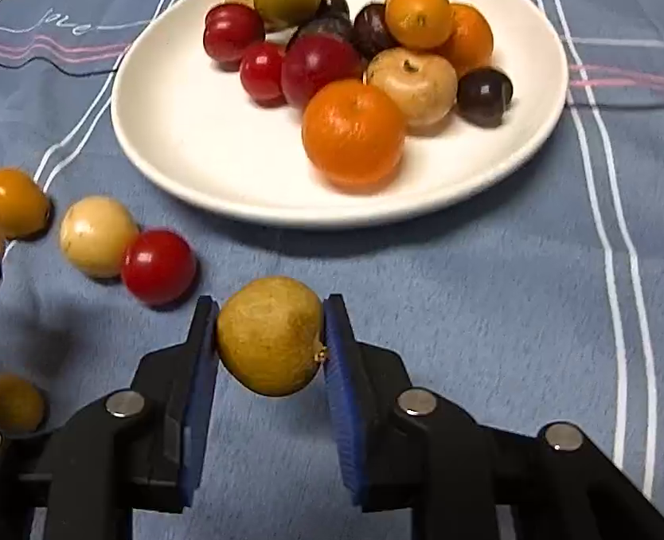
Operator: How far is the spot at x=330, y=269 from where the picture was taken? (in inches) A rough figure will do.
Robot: It's 8 inches away.
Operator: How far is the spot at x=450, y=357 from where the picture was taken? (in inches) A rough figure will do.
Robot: It's 7 inches away.
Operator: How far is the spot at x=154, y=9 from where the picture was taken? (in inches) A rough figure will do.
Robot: It's 14 inches away.
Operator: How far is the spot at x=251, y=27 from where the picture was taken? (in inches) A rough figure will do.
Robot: It's 10 inches away.
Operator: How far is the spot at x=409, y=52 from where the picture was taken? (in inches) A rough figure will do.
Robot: It's 9 inches away.
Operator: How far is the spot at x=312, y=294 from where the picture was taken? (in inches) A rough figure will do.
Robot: It's 5 inches away.
